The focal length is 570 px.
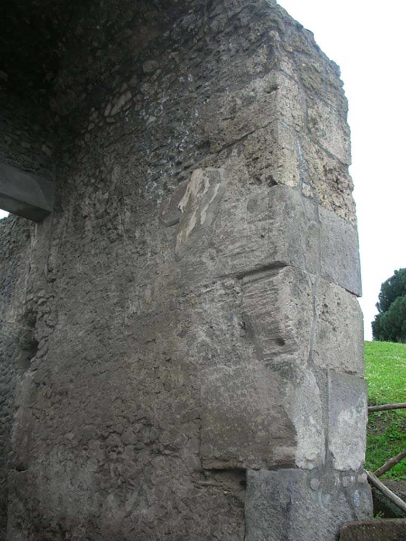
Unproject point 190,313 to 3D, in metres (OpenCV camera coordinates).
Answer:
(-0.07, 0.22, 2.86)

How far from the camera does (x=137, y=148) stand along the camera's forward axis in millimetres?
3527

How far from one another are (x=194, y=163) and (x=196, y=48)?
0.71 meters

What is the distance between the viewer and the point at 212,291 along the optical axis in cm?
278

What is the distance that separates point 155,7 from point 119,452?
8.60 ft

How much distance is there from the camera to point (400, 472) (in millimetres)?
4832

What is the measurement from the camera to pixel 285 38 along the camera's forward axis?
298 centimetres

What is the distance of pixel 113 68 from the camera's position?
3.82 meters

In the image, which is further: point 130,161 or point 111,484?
point 130,161

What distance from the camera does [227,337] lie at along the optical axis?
8.68 feet

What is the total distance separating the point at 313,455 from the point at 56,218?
8.59 ft

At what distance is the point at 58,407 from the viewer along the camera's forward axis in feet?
11.6

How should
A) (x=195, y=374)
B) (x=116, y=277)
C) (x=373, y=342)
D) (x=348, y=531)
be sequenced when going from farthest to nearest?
(x=373, y=342)
(x=116, y=277)
(x=195, y=374)
(x=348, y=531)

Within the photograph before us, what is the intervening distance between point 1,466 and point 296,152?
2857mm

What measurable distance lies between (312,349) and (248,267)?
475 millimetres

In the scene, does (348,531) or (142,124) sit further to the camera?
(142,124)

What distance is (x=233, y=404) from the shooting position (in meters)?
2.52

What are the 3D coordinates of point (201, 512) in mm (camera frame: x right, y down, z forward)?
(-8, 1063, 2508)

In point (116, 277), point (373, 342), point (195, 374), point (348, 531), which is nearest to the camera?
point (348, 531)

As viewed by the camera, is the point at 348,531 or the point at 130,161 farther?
the point at 130,161

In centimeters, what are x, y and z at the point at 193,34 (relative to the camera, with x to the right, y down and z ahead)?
(-5, -137, 331)

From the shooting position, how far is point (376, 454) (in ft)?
17.0

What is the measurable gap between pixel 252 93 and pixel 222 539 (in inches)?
83.0
